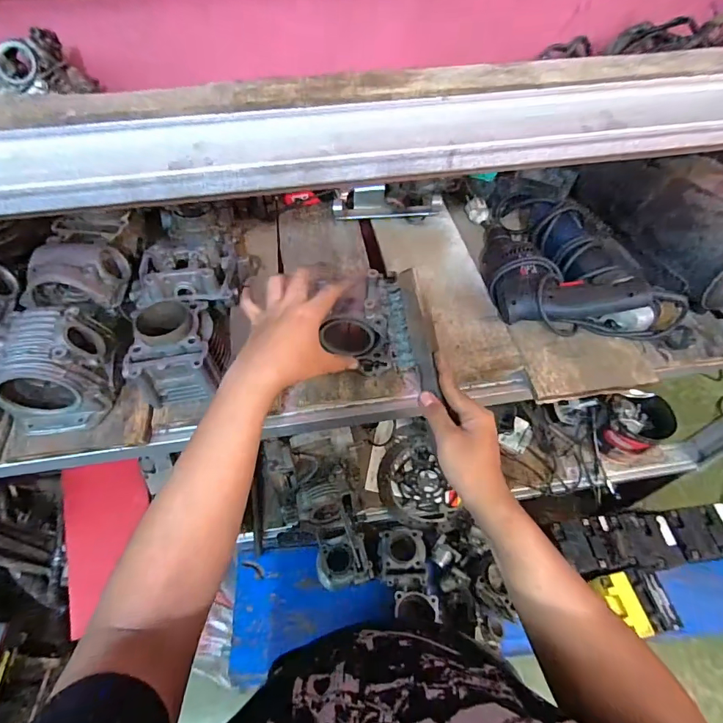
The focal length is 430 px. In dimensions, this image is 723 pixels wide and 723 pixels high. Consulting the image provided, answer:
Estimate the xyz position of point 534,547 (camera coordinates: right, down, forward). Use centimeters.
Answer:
(15.9, 17.0, 39.3)

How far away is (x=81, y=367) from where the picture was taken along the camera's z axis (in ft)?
1.69

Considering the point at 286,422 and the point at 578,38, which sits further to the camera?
the point at 578,38

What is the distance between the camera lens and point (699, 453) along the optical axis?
114.7 cm

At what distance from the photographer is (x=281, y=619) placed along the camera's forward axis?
94.2cm

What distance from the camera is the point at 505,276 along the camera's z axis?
0.63m

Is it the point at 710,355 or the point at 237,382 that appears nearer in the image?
the point at 237,382

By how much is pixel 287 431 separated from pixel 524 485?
29.03 inches

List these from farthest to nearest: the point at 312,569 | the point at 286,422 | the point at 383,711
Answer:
1. the point at 312,569
2. the point at 286,422
3. the point at 383,711

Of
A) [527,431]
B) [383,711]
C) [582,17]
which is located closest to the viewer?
[383,711]

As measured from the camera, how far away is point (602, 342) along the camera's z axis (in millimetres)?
624

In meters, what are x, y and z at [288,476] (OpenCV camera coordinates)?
(-0.158, 0.249, 0.930)

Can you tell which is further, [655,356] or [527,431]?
[527,431]

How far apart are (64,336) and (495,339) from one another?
1.815 feet

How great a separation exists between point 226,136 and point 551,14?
0.82 m

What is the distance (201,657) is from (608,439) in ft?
3.83

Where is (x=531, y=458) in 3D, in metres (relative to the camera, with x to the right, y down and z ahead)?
(0.430, 0.246, 1.087)

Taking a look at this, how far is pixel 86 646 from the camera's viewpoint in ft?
1.06

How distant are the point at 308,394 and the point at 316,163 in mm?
371

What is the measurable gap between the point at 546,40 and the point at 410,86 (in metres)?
0.76

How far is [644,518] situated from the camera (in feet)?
3.20

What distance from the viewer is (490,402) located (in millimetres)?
619

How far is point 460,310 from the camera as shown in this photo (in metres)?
0.66
